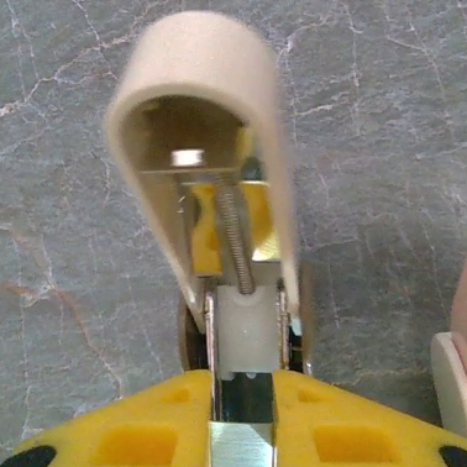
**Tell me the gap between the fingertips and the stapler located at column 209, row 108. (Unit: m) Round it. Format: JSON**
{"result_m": 0.06}

